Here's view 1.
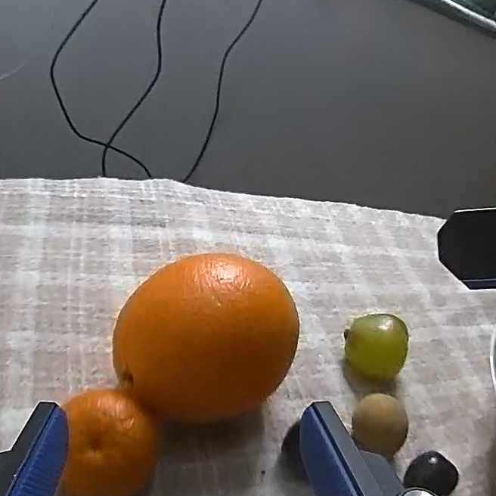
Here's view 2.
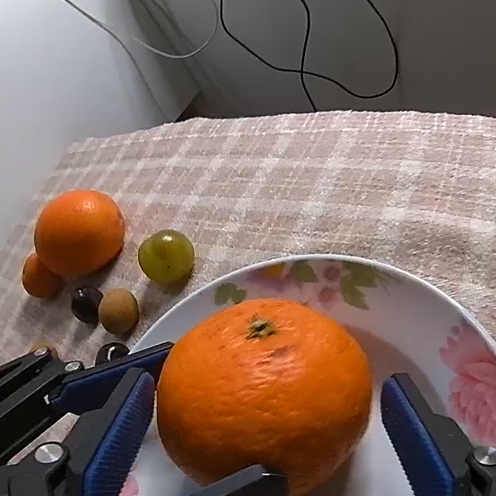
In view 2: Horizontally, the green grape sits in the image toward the left.
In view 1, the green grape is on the right.
